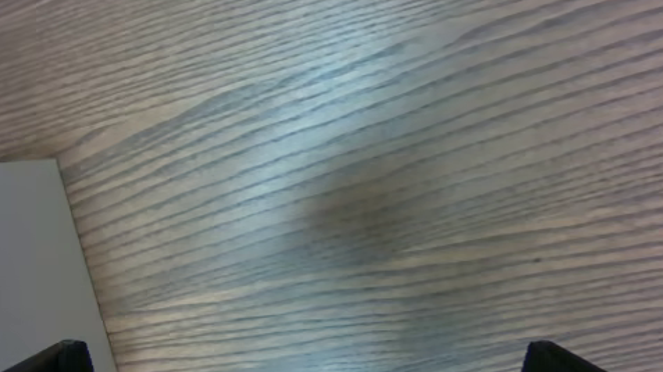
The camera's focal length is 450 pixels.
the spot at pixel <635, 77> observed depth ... 26.1 cm
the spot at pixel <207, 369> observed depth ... 29.0 cm
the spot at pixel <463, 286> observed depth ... 27.8 cm
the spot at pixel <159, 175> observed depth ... 27.6 cm
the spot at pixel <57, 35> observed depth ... 26.9 cm
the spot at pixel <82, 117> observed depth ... 27.4 cm
